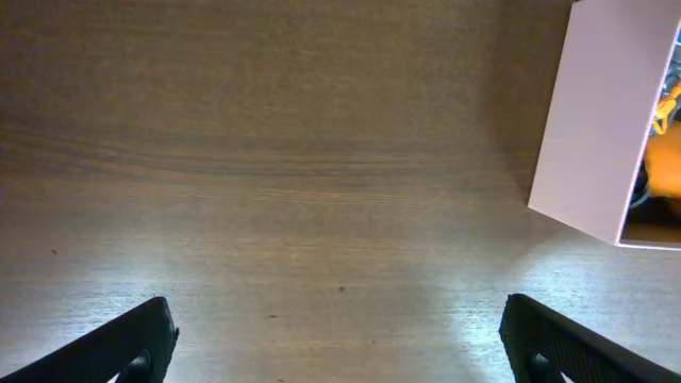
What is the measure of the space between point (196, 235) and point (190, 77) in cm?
14.3

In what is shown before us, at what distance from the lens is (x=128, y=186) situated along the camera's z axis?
310 mm

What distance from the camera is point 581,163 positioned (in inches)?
10.82

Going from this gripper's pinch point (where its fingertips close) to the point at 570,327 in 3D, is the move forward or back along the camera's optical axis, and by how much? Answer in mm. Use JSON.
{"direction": "back", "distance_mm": 23}

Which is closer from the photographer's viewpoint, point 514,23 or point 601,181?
point 601,181

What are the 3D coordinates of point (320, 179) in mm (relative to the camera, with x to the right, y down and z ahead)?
(-20, -12, 321)

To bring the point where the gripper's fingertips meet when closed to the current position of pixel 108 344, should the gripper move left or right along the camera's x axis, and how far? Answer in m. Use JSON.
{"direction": "left", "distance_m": 0.047}

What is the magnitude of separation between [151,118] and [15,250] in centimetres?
18.0

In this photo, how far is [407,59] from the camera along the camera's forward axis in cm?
30.2

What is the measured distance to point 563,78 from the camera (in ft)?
0.990

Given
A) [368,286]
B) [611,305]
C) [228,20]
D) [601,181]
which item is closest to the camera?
[601,181]

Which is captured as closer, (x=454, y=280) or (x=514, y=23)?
(x=514, y=23)

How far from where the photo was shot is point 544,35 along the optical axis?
30.6 centimetres

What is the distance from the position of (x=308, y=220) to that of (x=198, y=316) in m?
0.148

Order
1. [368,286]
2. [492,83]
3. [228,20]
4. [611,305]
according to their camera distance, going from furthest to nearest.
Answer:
[611,305]
[368,286]
[492,83]
[228,20]

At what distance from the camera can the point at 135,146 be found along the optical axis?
0.992 feet

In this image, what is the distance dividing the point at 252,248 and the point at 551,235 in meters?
0.301

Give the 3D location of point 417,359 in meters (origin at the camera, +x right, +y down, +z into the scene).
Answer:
(0.082, 0.180, 0.372)

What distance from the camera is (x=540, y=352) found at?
7.9 centimetres

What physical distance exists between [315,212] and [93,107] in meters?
0.212

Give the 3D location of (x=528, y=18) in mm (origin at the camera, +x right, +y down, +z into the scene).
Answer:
(164, -154, 302)

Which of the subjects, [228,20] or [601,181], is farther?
[228,20]

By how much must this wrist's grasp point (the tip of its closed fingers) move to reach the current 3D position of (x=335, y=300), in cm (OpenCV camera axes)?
(-0.6, 7.5, 25.4)

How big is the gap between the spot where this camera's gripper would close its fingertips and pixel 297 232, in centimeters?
23.9

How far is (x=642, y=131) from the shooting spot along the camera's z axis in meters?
0.225

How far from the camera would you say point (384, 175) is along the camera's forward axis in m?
0.324

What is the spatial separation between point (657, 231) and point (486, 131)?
160mm
